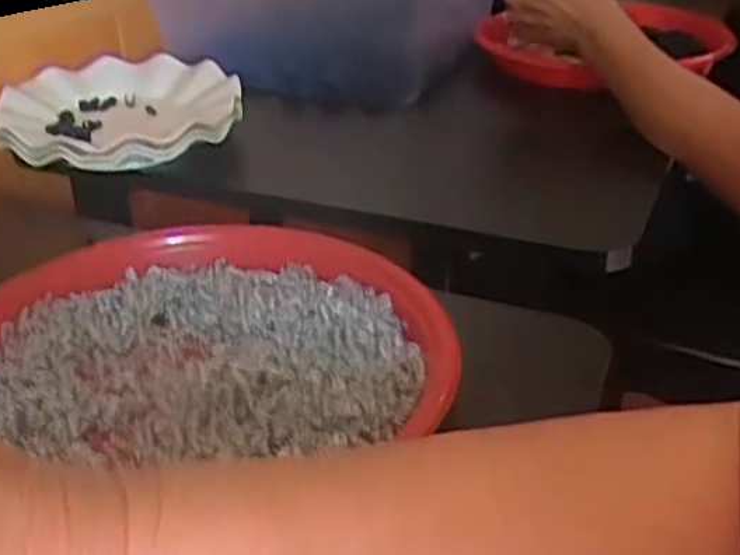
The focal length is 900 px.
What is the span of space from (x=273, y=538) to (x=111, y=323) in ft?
0.815

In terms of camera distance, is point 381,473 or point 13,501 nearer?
point 13,501

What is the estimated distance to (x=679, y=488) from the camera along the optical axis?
271 millimetres

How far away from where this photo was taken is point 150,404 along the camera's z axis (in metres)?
0.403

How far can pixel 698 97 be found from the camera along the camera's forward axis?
62.9 cm

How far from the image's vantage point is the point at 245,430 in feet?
1.242

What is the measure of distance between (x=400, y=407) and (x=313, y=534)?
15.9 centimetres

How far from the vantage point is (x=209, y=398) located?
394mm

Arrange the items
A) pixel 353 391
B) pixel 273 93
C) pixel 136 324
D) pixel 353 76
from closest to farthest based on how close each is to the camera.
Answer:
pixel 353 391
pixel 136 324
pixel 353 76
pixel 273 93

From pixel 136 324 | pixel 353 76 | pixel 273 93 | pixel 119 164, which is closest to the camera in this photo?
pixel 136 324

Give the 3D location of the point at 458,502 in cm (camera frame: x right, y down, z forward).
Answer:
(2.7, 6.8, 27.1)

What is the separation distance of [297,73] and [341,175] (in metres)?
0.136

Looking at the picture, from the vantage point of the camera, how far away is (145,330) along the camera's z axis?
0.460 meters

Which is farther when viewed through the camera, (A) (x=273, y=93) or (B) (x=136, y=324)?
(A) (x=273, y=93)

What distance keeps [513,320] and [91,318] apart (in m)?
0.224

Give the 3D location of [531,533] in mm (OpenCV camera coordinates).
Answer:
(48, 75, 264)

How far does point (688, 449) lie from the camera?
28.3 cm

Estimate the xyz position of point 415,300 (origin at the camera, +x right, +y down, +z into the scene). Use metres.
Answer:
(0.023, 0.012, 0.450)

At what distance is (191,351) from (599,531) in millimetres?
245

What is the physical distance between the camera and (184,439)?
1.242 feet

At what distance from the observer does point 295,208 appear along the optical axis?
0.618 metres

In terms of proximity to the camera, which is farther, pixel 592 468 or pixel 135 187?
pixel 135 187

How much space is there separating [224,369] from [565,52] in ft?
1.644
